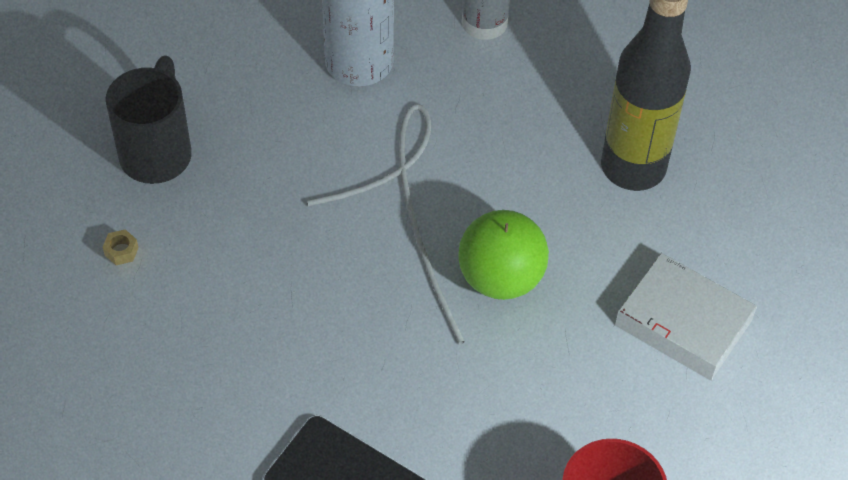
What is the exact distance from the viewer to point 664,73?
1325 millimetres

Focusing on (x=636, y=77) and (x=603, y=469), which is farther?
(x=636, y=77)

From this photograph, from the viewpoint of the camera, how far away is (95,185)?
144.2 centimetres

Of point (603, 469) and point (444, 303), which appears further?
point (444, 303)

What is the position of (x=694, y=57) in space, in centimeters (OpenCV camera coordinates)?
(25.6, -17.3, 153.9)

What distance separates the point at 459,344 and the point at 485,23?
1.111ft

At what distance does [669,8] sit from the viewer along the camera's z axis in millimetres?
1273

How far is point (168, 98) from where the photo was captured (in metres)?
1.437

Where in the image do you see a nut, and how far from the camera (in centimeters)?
(117, 240), 140.2 centimeters

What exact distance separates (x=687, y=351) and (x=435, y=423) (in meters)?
0.215

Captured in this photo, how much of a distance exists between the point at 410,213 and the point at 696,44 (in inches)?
13.38

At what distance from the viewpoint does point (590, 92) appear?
1512 mm

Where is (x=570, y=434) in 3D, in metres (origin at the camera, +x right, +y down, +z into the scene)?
(0.118, 0.157, 1.312)

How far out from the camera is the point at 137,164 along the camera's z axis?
4.667ft

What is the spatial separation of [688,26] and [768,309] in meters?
0.321

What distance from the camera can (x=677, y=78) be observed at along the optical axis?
1333mm

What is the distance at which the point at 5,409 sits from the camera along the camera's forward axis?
131.5 centimetres

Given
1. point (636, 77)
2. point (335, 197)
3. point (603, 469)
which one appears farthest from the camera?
point (335, 197)
